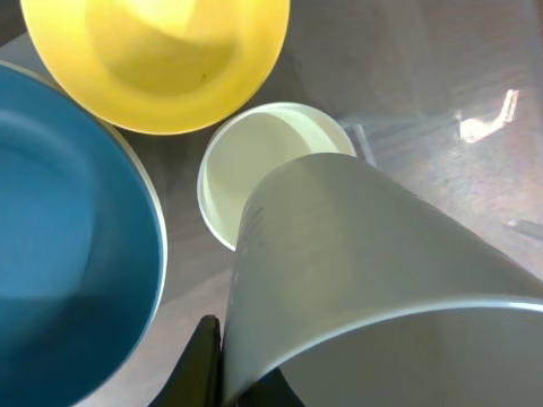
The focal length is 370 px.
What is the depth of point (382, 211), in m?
0.10
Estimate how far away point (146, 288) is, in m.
0.22
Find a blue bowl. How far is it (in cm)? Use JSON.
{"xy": [17, 236], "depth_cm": 23.1}
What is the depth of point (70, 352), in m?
0.23
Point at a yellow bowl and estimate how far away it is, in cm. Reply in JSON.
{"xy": [160, 62], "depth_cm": 22.0}
